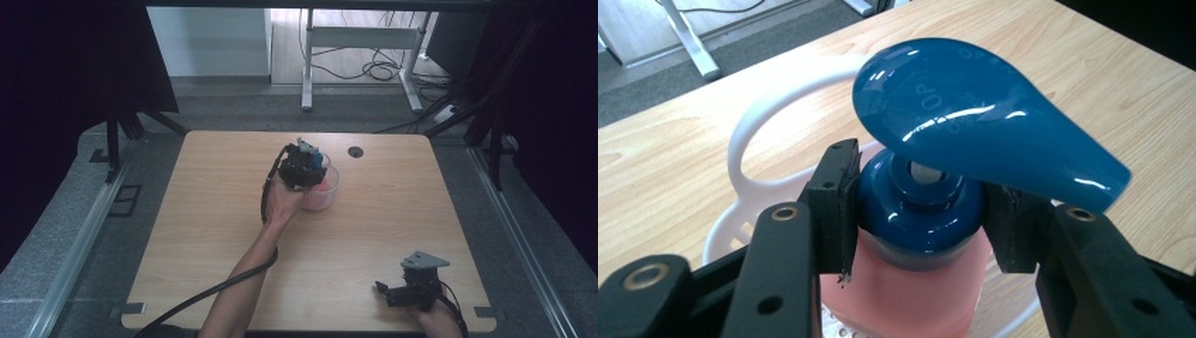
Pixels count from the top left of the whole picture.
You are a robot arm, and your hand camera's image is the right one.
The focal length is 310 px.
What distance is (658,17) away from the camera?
1443 millimetres

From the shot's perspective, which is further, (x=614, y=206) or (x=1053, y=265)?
(x=614, y=206)

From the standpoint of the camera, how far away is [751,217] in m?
0.130

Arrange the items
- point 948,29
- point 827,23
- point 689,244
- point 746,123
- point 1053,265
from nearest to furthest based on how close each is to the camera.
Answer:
point 1053,265 → point 746,123 → point 689,244 → point 948,29 → point 827,23

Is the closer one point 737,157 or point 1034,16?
point 737,157

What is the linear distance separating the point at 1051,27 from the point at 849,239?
0.397 m

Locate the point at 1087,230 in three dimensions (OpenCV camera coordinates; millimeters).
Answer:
(43, 14, 68)

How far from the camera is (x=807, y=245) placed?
0.063m

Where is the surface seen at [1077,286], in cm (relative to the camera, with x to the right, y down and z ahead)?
(3.5, 2.3, 5.9)

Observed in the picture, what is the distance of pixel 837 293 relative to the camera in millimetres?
104

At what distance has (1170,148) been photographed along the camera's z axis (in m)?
0.269

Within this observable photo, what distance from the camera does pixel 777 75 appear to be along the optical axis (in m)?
0.313

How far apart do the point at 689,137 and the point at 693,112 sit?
0.101 feet

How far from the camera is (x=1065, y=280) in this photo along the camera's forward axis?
70 millimetres

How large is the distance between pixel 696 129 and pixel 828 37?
17.3cm

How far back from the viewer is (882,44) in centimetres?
34.3

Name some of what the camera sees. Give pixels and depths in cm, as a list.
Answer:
- pink pump bottle (914, 296): 9.3 cm
- looped handle (749, 133): 10.2 cm

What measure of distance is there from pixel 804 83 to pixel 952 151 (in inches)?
2.54
